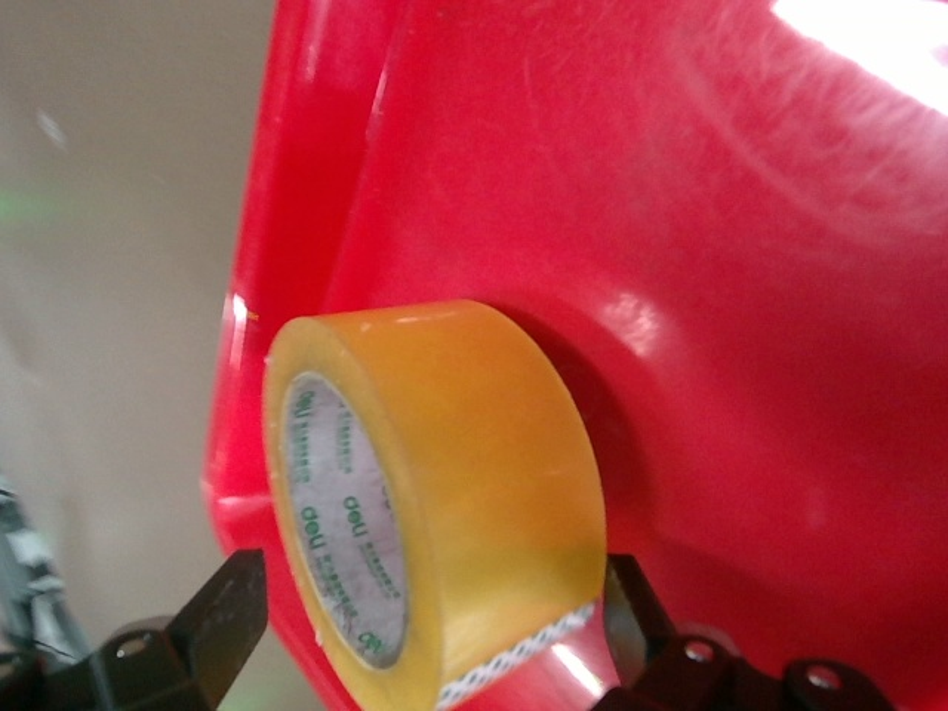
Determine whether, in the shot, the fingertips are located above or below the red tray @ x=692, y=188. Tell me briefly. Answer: In the shot, the fingertips are below the red tray @ x=692, y=188.
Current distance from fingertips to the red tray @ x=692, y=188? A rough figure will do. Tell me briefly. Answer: roughly 12 cm
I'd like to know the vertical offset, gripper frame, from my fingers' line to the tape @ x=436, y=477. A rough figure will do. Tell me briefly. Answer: Around 4 cm up, I think.
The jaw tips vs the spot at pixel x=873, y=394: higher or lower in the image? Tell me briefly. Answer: In the image, the jaw tips appear lower than the spot at pixel x=873, y=394.
